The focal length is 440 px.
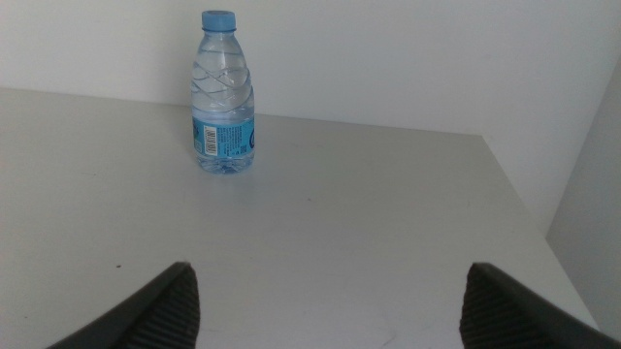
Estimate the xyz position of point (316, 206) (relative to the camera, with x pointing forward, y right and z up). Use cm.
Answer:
(45.2, 1.3, -3.0)

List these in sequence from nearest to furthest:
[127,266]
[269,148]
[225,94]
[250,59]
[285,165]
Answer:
[127,266], [225,94], [285,165], [269,148], [250,59]

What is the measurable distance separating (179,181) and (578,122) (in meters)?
0.56

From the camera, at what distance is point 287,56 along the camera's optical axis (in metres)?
0.61

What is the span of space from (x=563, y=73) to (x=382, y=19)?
25.7 cm

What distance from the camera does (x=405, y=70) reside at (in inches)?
23.95

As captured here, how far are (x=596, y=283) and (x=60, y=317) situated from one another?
2.112ft

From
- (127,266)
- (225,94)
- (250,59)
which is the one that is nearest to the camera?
(127,266)

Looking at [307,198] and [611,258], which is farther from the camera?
[611,258]

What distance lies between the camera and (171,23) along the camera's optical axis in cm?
59.8

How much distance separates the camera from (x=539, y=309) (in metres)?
0.09

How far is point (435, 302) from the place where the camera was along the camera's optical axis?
0.34 metres

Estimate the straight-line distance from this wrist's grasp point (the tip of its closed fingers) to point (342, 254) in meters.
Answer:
0.27

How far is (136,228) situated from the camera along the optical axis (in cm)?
39.7

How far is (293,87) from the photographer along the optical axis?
633mm

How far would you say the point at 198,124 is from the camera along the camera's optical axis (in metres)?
0.47

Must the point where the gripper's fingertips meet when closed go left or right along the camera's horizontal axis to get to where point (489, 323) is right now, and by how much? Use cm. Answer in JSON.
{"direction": "right", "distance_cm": 3.6}

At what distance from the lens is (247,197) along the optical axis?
458mm

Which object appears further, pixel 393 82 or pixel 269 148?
pixel 393 82

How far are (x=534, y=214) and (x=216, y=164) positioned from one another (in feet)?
1.75

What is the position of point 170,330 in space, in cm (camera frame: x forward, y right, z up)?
(9.8, -3.0, -3.4)

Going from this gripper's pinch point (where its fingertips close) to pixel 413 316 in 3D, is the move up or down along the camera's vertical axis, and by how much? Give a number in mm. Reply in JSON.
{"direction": "down", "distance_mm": 72}

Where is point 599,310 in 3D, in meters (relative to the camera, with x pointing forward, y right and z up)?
(0.590, 0.397, -0.181)

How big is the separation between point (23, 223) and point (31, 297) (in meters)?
0.10

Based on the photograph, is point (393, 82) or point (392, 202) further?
point (393, 82)

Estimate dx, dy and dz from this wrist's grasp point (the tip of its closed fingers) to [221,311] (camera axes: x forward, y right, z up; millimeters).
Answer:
(198, -67, -65)

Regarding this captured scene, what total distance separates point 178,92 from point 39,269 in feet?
1.20
